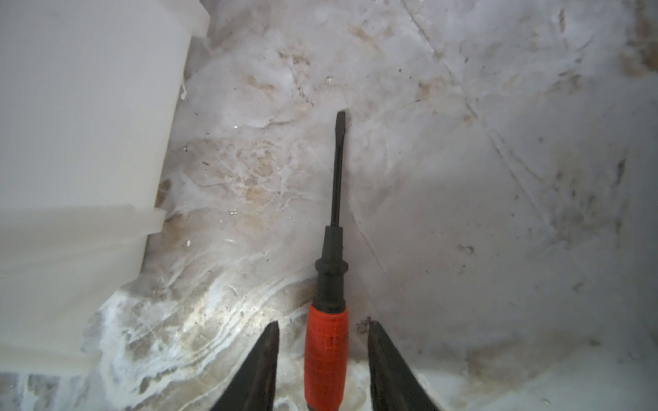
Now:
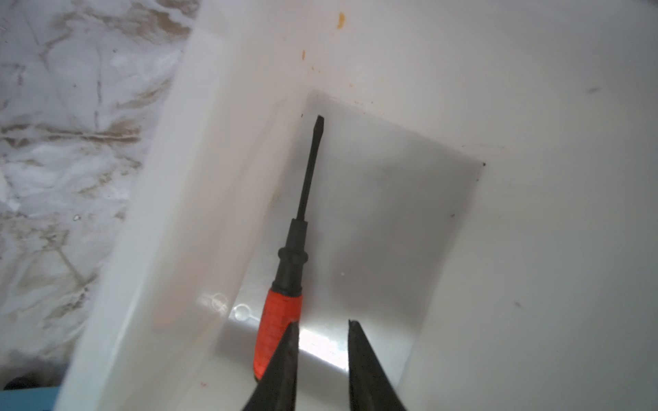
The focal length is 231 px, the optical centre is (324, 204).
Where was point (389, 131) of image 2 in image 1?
out of view
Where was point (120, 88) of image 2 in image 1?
out of view
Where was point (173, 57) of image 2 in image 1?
out of view
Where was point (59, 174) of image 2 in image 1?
out of view
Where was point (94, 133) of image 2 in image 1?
out of view
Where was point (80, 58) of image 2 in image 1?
out of view
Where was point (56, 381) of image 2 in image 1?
out of view
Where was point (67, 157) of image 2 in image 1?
out of view
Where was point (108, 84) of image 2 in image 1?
out of view
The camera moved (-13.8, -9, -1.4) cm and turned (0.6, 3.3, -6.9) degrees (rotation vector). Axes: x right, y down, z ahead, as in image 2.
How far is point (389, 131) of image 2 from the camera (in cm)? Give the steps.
Same point in image 1: out of view, so can't triangulate
Depth by eye ≈ 12.2 cm
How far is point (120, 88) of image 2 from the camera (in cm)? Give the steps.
Same point in image 1: out of view, so can't triangulate
Depth by eye ≈ 12.6 cm
